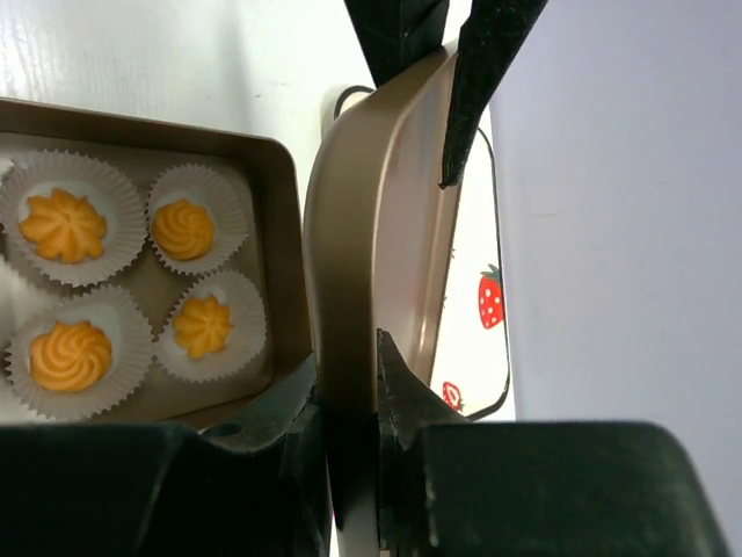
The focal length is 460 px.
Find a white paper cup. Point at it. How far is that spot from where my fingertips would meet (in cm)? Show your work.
Where the fingertips would meet: at (357, 341), depth ≈ 14.9 cm
White paper cup: at (109, 308), depth ≈ 27.1 cm
Ahead = object depth - fingertip depth = 27.1 - 14.9 = 12.2 cm
Right of the fingertips ≈ -15.2 cm
Down from the fingertips ≈ -0.4 cm
Straight-line distance = √(ahead² + right² + down²) = √(12.2² + (-15.2)² + (-0.4)²) = 19.5 cm
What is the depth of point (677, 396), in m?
0.488
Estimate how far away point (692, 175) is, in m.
0.463
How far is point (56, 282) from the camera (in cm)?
26.3
